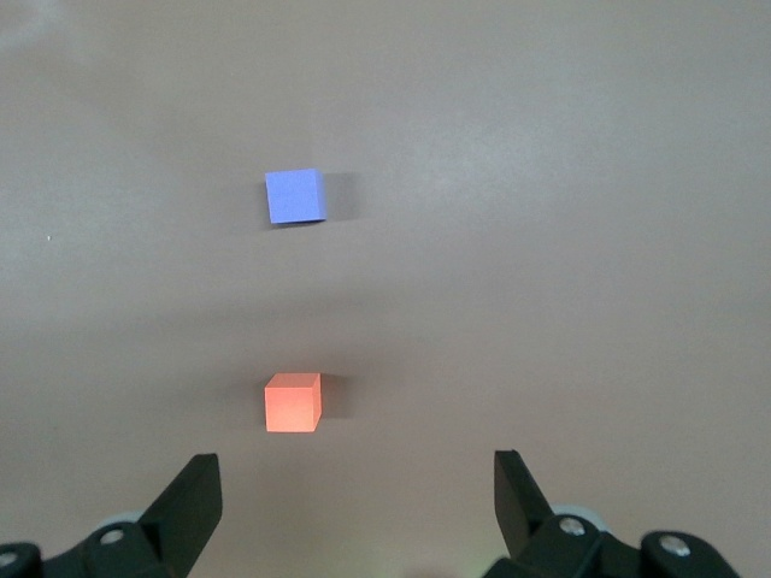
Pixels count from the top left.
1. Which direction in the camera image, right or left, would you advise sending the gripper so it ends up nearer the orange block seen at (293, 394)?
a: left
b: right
a
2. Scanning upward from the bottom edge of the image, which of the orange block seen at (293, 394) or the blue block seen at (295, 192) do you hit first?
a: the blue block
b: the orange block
b
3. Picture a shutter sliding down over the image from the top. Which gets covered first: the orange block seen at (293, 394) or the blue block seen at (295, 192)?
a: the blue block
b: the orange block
a
